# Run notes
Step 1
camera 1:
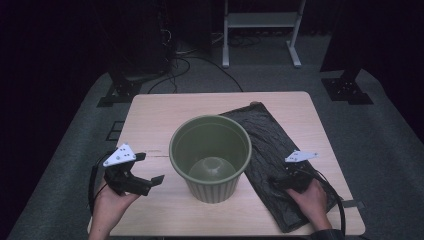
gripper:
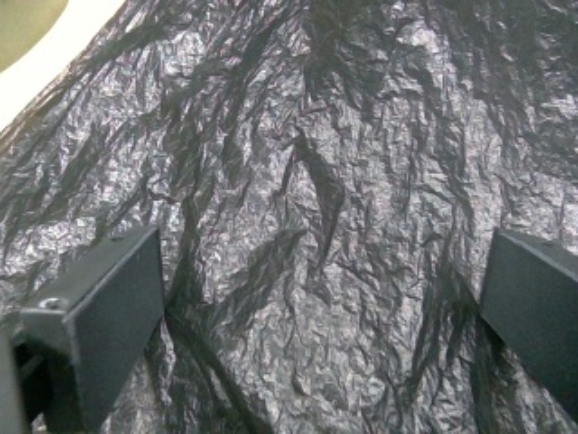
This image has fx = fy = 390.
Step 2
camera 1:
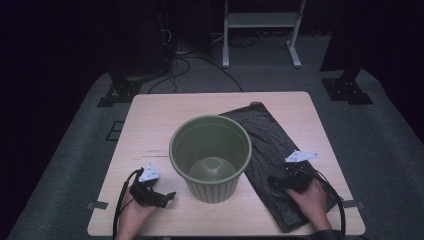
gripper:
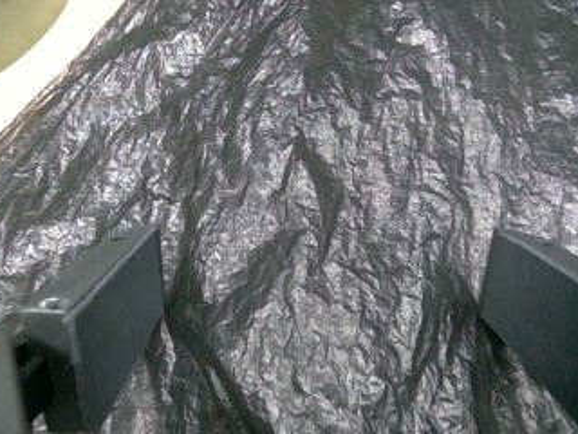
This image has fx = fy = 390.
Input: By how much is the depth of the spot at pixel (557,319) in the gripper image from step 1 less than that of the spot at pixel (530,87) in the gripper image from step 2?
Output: 3.1 inches
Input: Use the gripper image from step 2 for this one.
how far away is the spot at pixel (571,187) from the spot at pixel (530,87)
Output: 1.8 inches
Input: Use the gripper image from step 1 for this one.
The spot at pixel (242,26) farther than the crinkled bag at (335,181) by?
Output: 1.5 inches
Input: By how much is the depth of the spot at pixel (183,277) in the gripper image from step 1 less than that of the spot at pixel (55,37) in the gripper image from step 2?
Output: 2.1 inches
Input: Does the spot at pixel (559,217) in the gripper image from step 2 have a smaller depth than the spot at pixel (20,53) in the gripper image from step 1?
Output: yes
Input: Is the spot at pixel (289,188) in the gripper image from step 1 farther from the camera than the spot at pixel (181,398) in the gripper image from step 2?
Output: yes
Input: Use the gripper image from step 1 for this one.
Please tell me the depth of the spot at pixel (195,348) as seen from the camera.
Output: 4.0 inches
